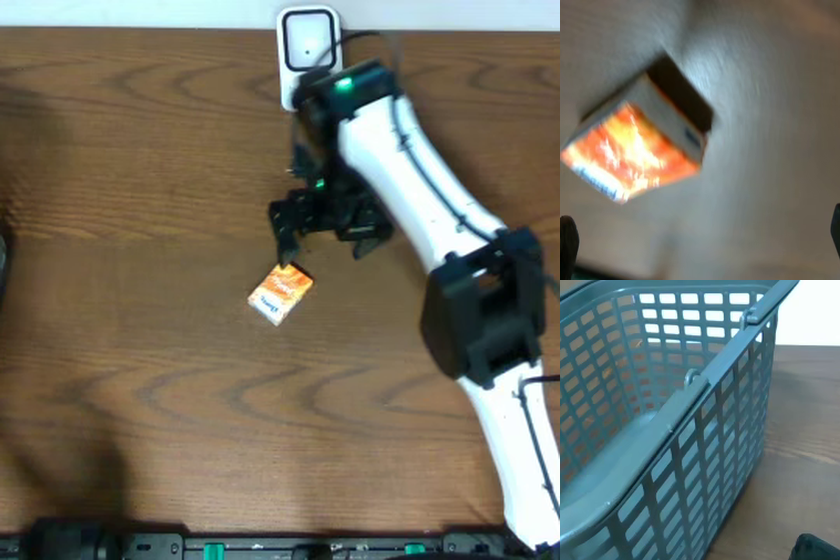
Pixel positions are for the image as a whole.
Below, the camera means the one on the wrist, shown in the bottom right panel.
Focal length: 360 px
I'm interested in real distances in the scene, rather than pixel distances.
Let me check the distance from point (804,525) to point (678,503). 23.9 cm
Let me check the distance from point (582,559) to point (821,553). 15.7 cm
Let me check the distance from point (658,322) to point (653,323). 0.9 cm
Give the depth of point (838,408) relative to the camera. 64.2 cm
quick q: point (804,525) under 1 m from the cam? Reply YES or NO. YES
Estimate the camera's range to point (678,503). 28.8 cm
